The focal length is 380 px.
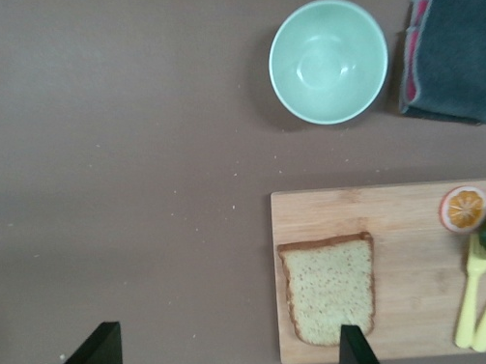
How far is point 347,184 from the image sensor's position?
0.456 m

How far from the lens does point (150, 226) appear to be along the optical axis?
0.476 m

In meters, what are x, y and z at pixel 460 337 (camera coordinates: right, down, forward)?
(0.286, 0.205, 0.469)

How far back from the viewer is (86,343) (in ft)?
0.428

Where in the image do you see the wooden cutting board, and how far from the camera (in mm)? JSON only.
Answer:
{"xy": [411, 312], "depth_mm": 471}

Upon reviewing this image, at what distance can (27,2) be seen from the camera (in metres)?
0.432

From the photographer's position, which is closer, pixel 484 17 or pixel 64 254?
pixel 484 17

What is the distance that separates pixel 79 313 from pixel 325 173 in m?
0.377

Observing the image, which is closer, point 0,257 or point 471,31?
point 471,31

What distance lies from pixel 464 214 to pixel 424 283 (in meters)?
0.100

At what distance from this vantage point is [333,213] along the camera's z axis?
0.449m

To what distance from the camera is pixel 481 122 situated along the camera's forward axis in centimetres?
42.0

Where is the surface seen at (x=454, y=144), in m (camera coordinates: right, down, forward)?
(0.255, -0.046, 0.440)

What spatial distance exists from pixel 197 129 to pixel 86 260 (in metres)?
0.225

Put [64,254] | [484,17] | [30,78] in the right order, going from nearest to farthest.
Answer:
[484,17] < [30,78] < [64,254]

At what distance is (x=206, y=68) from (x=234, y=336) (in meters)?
0.350

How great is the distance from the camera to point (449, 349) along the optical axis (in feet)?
1.573

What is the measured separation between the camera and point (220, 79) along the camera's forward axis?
43.8 cm
